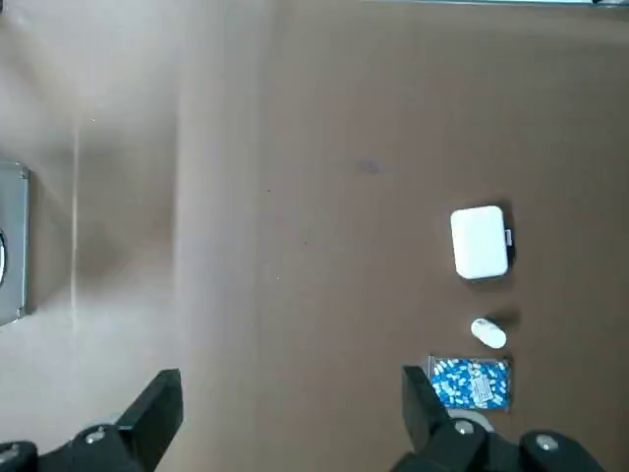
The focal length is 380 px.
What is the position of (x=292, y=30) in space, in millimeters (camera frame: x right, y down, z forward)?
(-37, -323, 591)

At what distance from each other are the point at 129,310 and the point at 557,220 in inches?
27.93

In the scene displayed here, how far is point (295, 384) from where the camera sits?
62.4 cm

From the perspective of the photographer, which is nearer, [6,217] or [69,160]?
[6,217]

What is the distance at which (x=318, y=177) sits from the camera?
60.4cm

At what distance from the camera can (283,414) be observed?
2.056 ft

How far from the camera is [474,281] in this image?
24.20 inches

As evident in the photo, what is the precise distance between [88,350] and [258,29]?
1.924ft

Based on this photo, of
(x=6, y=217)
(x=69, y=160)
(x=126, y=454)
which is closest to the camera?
(x=126, y=454)

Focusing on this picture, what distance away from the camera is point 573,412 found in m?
0.627

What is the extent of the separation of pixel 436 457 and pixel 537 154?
2.103 feet

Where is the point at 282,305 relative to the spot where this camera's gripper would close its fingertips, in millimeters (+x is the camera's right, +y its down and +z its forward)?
(-45, 55, 460)

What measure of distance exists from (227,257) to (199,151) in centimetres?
17.3

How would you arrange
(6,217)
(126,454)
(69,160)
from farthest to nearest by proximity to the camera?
(69,160) → (6,217) → (126,454)

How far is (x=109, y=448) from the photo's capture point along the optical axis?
91 mm

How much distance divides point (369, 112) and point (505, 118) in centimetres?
21.7

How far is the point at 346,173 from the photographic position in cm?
60.4

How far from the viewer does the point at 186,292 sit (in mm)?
615

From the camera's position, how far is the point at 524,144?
0.602m

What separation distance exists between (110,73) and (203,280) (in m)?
0.359

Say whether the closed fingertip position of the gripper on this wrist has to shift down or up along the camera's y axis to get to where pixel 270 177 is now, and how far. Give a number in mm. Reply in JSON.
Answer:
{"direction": "up", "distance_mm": 150}

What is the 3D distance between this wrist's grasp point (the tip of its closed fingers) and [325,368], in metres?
0.494

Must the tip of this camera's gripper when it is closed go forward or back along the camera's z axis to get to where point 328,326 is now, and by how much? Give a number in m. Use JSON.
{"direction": "forward", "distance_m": 0.463}

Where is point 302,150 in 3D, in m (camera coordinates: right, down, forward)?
(-0.021, -0.137, 0.601)

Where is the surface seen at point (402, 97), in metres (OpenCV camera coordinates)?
(0.136, -0.220, 0.597)

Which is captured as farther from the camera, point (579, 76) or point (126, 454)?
point (579, 76)
